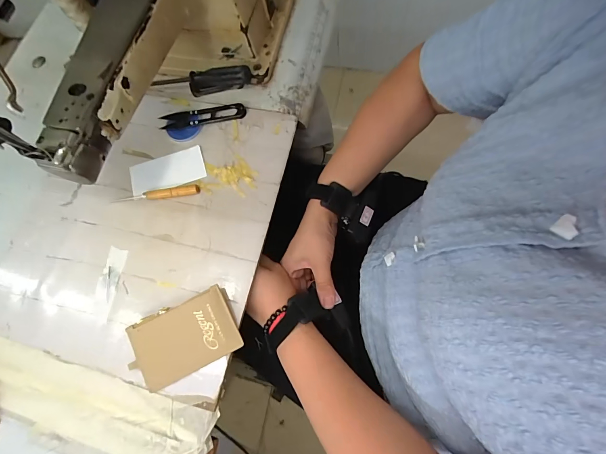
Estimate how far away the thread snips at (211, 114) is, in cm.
43.4
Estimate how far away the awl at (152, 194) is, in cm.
40.0
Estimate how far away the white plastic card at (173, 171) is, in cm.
41.6
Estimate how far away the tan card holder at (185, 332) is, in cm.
34.3
